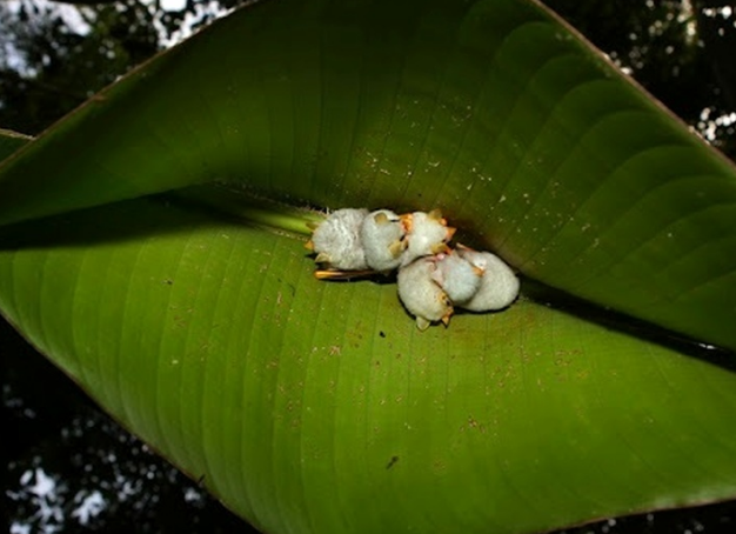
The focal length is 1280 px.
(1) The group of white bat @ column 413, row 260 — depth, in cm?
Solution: Somewhere near 76.2 cm.
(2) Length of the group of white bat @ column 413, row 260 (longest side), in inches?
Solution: Looks like 4.9 in.
